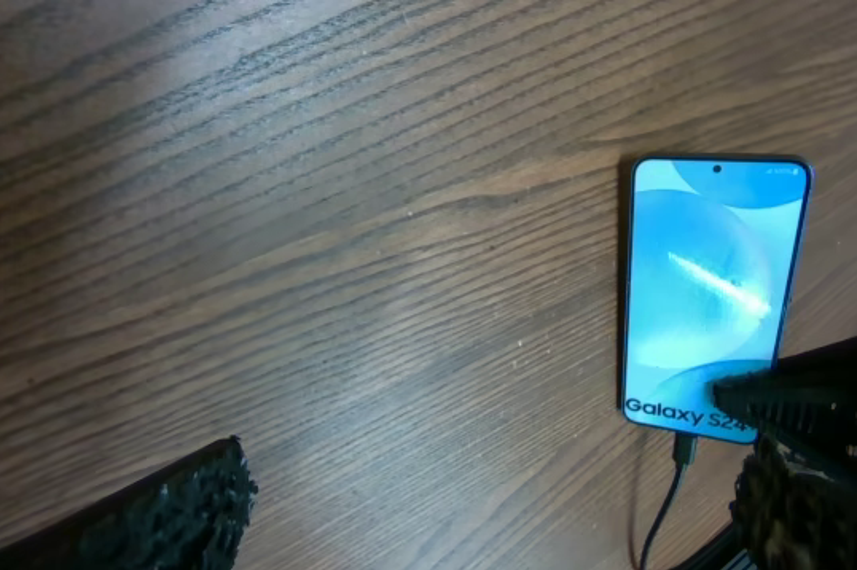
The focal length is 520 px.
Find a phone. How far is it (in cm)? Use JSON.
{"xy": [717, 206], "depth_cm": 23.5}
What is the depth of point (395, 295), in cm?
20.9
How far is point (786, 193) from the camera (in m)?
0.224
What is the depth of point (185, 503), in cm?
7.7
